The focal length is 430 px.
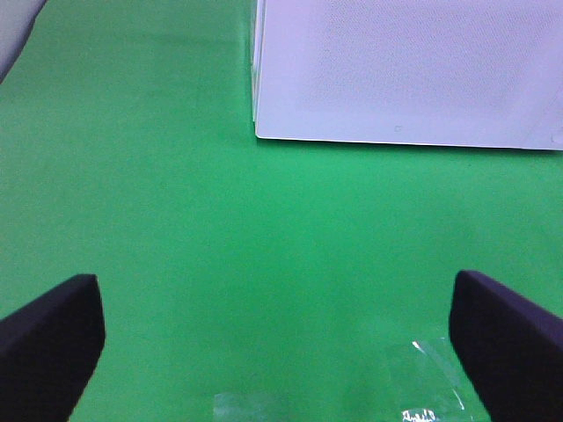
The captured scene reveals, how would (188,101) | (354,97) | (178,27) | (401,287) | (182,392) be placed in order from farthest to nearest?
(178,27)
(188,101)
(354,97)
(401,287)
(182,392)

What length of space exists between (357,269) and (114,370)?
8.90 inches

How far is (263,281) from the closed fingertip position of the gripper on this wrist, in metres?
0.29

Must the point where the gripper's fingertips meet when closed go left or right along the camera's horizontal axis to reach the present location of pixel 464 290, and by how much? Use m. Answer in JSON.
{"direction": "right", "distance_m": 0.049}

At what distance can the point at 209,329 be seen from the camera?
36.9 centimetres

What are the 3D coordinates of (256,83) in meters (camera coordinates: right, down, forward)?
(-0.026, -0.123, 0.490)

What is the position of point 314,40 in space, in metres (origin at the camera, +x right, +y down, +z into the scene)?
(0.034, -0.147, 0.423)

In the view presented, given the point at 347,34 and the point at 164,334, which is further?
the point at 347,34

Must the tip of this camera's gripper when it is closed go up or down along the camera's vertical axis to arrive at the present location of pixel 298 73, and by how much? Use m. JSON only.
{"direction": "up", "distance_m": 0.153}

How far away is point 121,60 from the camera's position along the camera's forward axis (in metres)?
0.62

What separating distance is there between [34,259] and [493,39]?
0.49m

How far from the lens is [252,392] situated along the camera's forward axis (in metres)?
0.34

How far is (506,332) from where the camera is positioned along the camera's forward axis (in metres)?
0.10

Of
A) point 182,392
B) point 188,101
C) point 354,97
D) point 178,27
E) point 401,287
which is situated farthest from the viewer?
point 178,27

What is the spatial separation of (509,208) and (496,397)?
43.0cm

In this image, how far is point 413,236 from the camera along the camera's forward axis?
44.6cm

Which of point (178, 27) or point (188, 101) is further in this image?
point (178, 27)

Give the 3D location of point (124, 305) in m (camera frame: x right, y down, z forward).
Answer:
(-0.135, 0.099, 0.379)

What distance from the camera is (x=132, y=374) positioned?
1.120 ft

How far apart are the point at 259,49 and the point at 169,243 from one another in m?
0.21

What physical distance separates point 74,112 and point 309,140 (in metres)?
0.29

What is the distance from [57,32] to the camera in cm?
66.2

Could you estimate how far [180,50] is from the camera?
25.54 inches

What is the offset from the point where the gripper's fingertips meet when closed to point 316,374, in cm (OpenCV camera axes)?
(2.9, 11.4, 22.8)

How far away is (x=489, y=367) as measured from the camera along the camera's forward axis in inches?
4.11

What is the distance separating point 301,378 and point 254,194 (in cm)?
19.7
